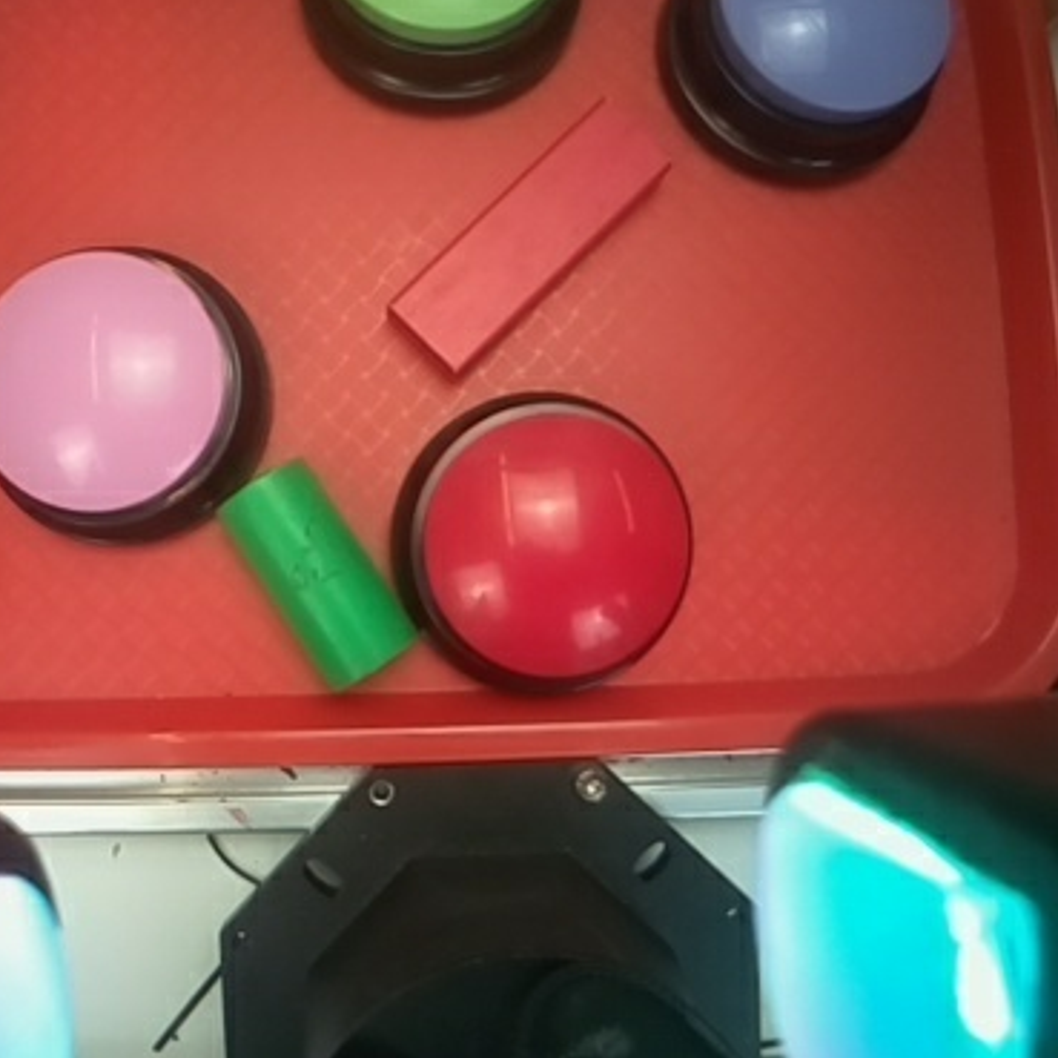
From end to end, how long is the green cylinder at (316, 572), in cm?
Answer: My estimate is 6.2 cm.
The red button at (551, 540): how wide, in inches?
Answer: My estimate is 3.3 in.
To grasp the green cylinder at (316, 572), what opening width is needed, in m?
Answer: It measures about 0.029 m.
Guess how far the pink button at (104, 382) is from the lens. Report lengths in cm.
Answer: I'd say 25.0 cm.
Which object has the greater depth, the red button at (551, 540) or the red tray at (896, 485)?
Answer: Looks like the red tray.
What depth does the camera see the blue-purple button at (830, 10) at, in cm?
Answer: 25.7 cm or so.
